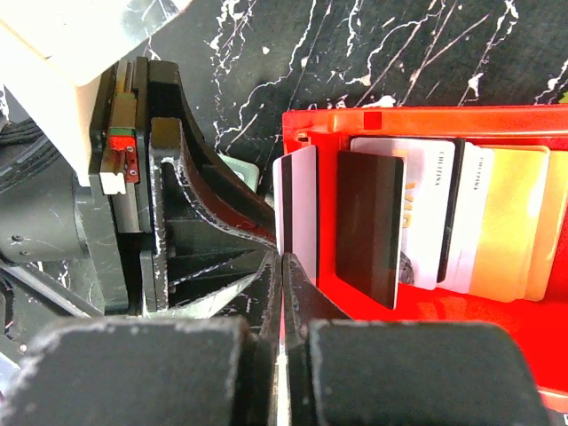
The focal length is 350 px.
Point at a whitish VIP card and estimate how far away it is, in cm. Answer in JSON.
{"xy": [484, 168], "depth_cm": 17.8}
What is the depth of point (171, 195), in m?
0.131
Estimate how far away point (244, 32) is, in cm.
21.9
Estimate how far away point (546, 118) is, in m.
0.112
